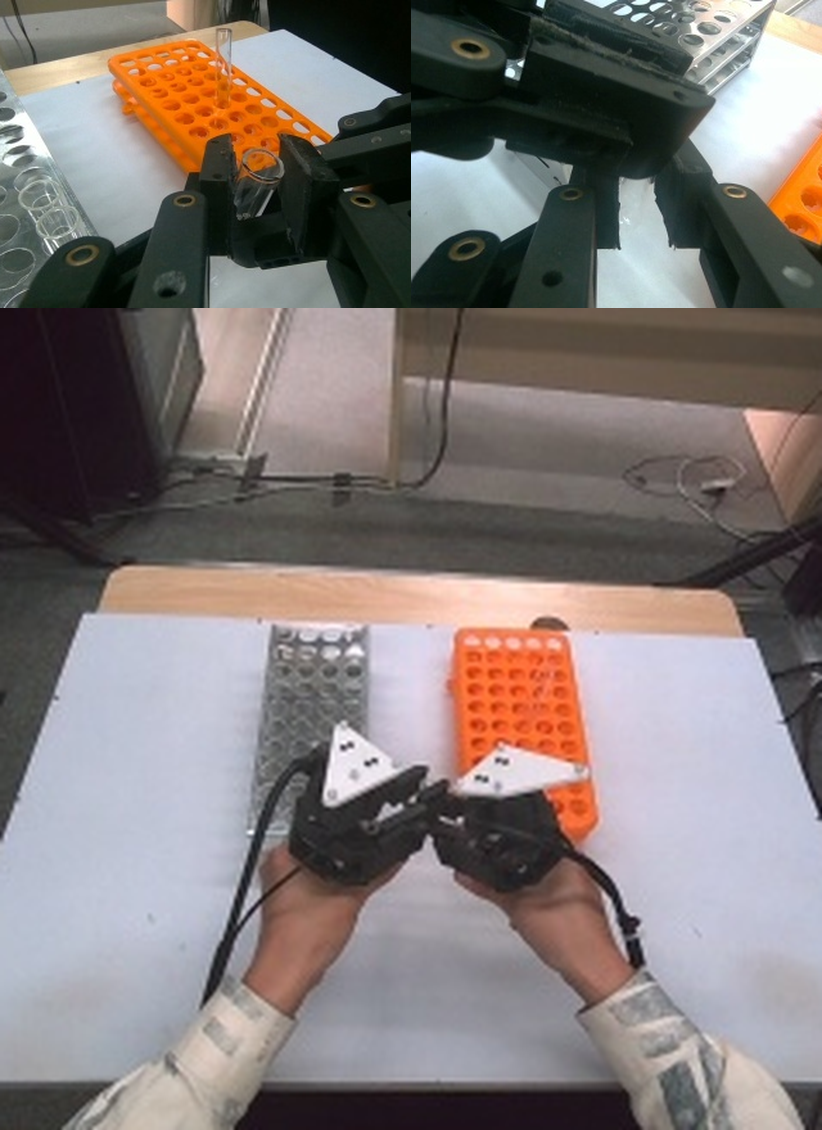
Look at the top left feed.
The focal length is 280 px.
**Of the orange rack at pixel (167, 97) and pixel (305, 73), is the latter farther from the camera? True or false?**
True.

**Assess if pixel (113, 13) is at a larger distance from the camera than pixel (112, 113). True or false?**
True.

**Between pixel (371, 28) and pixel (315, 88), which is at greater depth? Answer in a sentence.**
Pixel (371, 28) is farther.

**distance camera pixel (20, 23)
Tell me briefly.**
Approximately 122.3 cm.

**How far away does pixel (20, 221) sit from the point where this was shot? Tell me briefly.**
Estimated at 15.0 cm.

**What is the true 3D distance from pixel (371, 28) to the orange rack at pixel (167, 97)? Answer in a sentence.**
They're about 99.4 cm apart.

